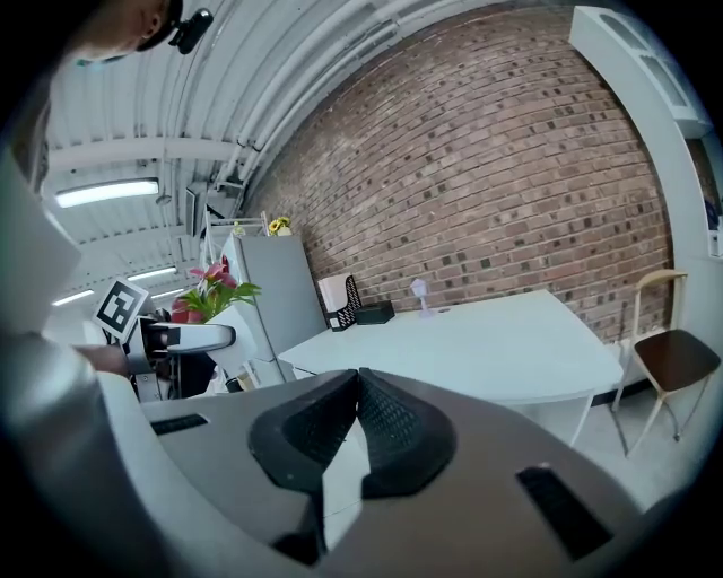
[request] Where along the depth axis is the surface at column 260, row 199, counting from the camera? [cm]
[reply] about 185.3cm
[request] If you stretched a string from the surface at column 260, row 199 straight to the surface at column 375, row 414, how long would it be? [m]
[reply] about 2.492m
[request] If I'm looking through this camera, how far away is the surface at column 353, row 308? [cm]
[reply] about 111.3cm
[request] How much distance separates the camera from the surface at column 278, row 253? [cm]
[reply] about 117.3cm
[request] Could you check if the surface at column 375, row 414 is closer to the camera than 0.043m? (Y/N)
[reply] N
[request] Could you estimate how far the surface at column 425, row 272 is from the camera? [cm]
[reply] about 89.3cm
